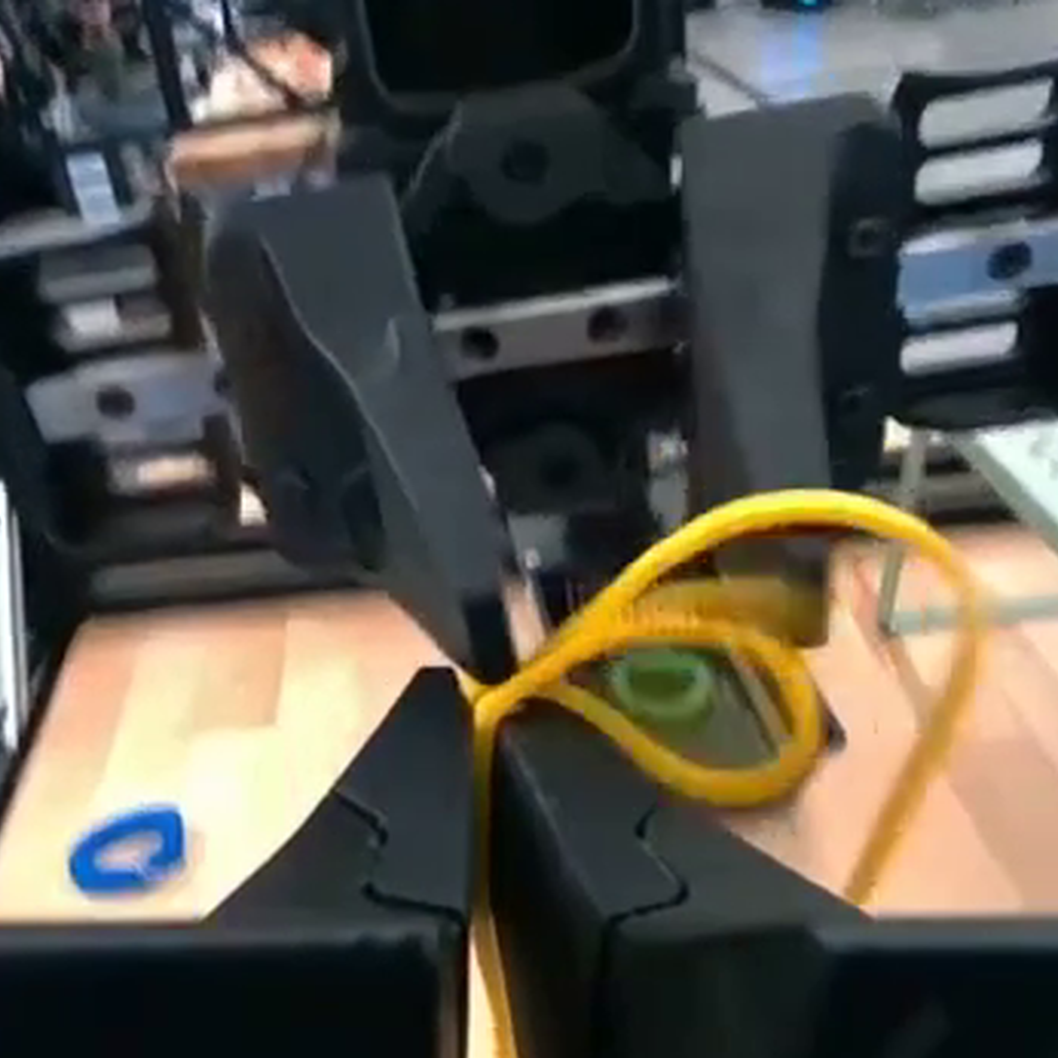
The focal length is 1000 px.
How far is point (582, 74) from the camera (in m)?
0.164
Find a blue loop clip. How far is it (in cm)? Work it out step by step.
Pixel: (154, 824)
Endpoints: (72, 872), (186, 834)
Span in pixels = √((186 − 72)² + (872 − 834)²) = 120 px
Physical span ≈ 5.7 cm
Distance = focal length × physical span ÷ span in pixels = 1000 × 5.7 ÷ 120 = 47.5 cm
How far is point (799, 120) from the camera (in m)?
0.131
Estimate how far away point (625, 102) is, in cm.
16.1
